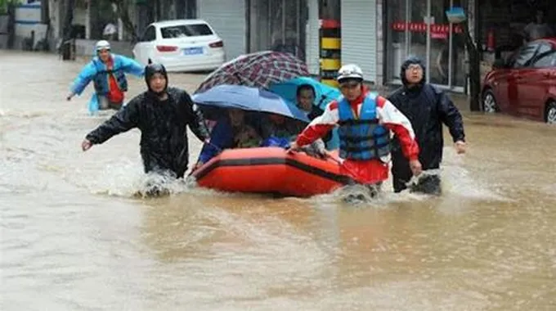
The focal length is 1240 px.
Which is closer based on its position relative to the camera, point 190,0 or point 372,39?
point 372,39

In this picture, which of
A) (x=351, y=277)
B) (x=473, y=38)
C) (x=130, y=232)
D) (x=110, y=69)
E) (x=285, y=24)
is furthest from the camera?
(x=285, y=24)

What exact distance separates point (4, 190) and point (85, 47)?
29.7 meters

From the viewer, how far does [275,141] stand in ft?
37.9

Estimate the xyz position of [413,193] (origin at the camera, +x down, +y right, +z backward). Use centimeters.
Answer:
(33, 118, -1084)

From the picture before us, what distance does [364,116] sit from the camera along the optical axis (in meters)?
10.2

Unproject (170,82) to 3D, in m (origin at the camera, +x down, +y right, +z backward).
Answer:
(-1.64, -2.40, -27.67)

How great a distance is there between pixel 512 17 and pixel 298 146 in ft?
43.0

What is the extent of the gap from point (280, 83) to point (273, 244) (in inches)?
127

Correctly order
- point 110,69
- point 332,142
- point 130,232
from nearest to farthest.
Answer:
point 130,232 → point 332,142 → point 110,69

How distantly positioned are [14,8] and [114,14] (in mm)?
9030

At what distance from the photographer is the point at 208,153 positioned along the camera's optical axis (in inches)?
460

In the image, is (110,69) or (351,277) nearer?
(351,277)

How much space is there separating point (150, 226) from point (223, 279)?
218 centimetres

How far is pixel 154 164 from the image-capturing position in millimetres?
11359

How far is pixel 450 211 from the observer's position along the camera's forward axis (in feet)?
34.2

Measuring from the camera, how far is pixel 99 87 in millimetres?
17234

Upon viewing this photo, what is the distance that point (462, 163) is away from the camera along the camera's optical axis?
14.1m

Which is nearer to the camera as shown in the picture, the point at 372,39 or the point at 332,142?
the point at 332,142

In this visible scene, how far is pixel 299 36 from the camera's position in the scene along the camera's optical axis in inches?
1193

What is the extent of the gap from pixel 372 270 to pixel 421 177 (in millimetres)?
2705

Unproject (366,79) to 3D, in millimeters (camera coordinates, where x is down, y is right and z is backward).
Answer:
(-1632, 1914, -26719)

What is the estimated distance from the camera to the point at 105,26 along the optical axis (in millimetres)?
41156
